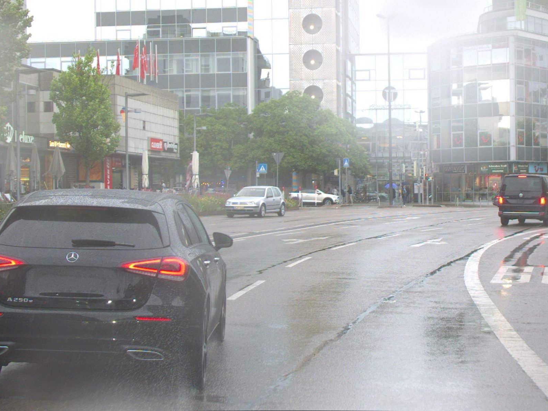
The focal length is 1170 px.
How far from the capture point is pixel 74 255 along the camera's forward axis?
755 cm

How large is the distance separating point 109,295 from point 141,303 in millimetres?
224

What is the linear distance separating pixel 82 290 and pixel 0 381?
76cm

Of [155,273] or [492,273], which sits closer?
[155,273]

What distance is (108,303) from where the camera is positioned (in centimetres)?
755

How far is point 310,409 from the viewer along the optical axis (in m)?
7.93

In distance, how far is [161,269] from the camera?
7.61 metres

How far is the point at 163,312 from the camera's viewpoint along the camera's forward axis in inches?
295

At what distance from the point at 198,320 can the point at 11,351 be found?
3.93 ft

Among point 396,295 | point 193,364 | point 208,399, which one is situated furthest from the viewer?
point 396,295

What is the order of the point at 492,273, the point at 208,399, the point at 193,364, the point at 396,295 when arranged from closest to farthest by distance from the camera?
the point at 193,364 → the point at 208,399 → the point at 396,295 → the point at 492,273

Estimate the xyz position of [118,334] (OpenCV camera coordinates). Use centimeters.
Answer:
(-99, 82, 751)

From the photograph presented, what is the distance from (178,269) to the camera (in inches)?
298

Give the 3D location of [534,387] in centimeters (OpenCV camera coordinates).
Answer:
(198, 138, 893)

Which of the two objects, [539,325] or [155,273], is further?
[539,325]

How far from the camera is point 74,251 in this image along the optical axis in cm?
754

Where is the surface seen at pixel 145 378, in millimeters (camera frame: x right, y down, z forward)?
(-810, 1083, 7418)

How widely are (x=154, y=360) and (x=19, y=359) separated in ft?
2.91

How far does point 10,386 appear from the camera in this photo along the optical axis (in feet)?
24.3

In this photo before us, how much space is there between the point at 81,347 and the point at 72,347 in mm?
57

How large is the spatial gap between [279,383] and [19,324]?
7.78 feet

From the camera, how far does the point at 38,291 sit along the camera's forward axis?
7500 mm

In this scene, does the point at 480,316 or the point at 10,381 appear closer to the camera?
the point at 10,381
